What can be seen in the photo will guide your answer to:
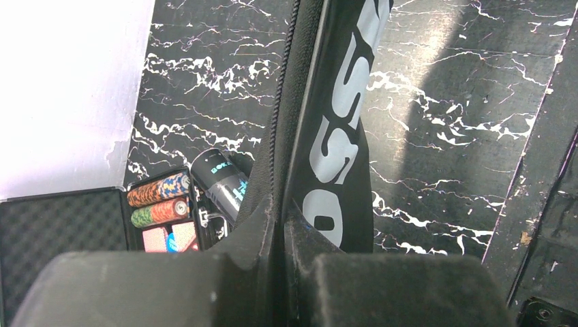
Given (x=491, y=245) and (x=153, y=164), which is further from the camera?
(x=153, y=164)

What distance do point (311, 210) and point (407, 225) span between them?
0.268 meters

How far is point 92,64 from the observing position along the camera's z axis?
58.5 centimetres

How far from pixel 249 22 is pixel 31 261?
576 mm

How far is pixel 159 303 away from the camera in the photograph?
0.030 m

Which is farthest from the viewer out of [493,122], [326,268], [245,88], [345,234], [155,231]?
[155,231]

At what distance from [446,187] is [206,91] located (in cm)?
42.7

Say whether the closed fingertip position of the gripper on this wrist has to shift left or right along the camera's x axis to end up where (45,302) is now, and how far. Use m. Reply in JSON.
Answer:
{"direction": "left", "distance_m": 0.022}

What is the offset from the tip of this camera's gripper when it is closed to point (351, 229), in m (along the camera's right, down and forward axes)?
(0.046, 0.023, 0.043)

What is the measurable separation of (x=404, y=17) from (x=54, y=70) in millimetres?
599

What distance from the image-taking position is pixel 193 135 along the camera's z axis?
573mm

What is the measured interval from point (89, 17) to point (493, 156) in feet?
2.304

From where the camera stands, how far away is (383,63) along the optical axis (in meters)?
0.384

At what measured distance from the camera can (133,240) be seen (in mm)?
619

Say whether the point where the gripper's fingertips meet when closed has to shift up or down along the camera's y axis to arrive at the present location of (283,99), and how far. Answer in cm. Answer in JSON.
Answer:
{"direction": "up", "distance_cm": 4.4}

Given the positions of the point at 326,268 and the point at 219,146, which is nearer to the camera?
the point at 326,268

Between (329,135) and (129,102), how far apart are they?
65.3cm

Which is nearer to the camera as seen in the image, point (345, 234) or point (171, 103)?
point (345, 234)

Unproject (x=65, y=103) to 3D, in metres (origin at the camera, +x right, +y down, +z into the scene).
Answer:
(-0.423, -0.124, 0.569)

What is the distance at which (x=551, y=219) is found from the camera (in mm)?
301

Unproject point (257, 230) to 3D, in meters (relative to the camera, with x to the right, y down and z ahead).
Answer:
(-0.008, 0.021, 0.095)

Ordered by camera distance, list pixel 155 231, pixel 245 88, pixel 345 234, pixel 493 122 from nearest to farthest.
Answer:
pixel 345 234 < pixel 493 122 < pixel 245 88 < pixel 155 231

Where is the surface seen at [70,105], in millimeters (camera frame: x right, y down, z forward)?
(-419, -120, 576)

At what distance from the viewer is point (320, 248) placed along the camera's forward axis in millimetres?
82

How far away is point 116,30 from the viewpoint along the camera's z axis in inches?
23.72

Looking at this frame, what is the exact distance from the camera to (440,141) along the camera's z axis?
0.349 metres

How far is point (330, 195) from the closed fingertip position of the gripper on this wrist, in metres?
0.031
